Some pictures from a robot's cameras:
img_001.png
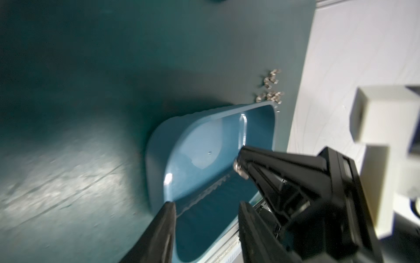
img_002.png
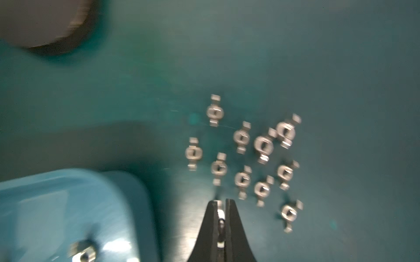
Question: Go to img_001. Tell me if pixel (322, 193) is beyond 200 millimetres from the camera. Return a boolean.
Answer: false

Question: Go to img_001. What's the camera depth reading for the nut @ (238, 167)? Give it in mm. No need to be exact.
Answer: About 180 millimetres.

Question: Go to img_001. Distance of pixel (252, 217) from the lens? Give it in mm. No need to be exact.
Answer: Maybe 78 millimetres.

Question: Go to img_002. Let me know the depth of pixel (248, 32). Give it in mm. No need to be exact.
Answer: I'd estimate 222 millimetres.

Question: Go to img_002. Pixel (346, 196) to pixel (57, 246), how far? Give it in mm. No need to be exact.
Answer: Somewhere around 359 millimetres.

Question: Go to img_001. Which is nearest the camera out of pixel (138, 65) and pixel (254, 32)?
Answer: Pixel (138, 65).

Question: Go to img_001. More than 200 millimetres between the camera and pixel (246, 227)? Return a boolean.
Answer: false

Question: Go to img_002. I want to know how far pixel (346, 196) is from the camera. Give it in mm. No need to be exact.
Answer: Somewhere near 194 millimetres.

